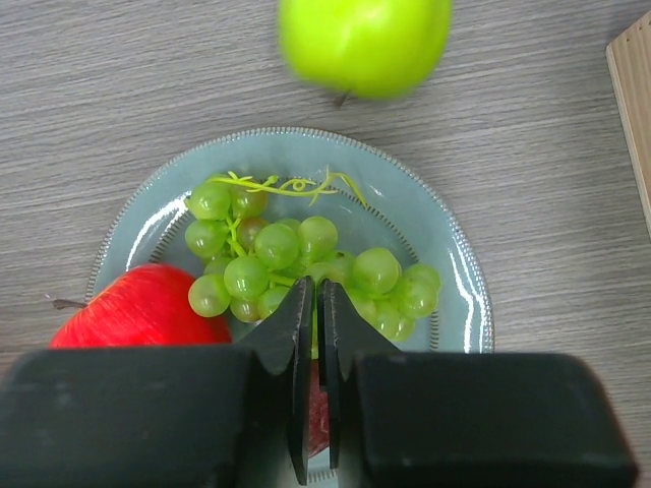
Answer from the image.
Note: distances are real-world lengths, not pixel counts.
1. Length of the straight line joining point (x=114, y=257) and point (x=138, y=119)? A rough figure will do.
84 mm
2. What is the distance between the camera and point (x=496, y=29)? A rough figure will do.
219 mm
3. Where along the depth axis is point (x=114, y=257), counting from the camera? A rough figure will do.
218 mm
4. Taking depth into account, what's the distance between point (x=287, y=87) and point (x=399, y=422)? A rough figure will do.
224 mm
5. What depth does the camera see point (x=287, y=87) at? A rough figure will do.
229 mm
